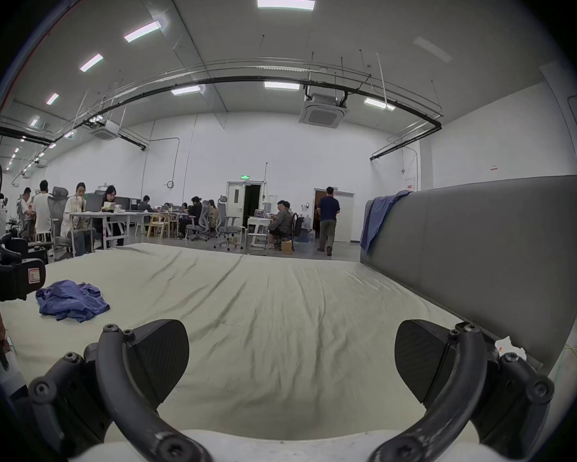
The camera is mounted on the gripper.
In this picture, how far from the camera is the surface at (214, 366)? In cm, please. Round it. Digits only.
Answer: 29
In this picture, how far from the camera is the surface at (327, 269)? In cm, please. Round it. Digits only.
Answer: 114
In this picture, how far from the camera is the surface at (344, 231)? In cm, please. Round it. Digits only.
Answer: 741
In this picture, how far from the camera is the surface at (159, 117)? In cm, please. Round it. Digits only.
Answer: 637
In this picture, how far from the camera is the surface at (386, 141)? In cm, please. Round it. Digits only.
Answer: 711
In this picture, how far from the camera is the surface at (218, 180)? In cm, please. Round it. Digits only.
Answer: 699
